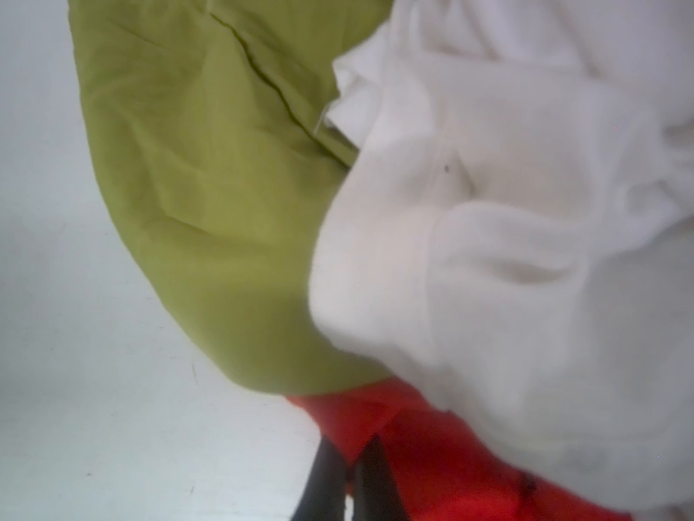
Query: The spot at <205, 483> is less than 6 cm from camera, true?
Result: no
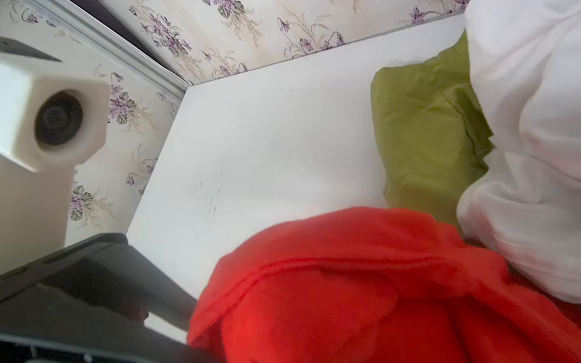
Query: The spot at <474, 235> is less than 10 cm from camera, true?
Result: no
